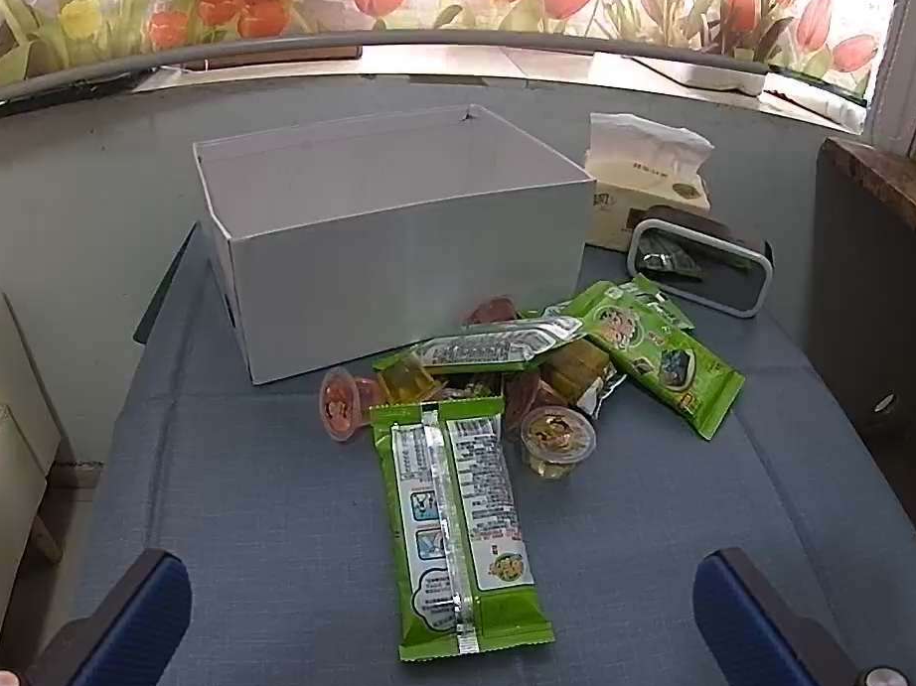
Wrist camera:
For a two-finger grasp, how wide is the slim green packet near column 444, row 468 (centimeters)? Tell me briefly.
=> Best guess: 6.7cm.
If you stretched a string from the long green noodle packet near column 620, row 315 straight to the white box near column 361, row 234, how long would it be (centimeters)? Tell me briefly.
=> They're about 21.5cm apart.
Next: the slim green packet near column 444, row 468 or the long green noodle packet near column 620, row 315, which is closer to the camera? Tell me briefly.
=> The nearer one is the slim green packet.
